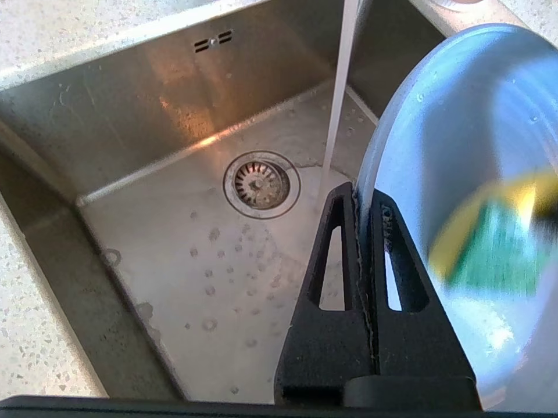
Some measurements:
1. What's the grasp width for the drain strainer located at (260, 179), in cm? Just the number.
11.7
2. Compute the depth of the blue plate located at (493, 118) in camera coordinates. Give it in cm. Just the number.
19.0
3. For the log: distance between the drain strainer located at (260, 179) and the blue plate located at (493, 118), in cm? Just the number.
43.9
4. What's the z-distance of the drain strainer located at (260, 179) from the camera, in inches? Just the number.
23.3
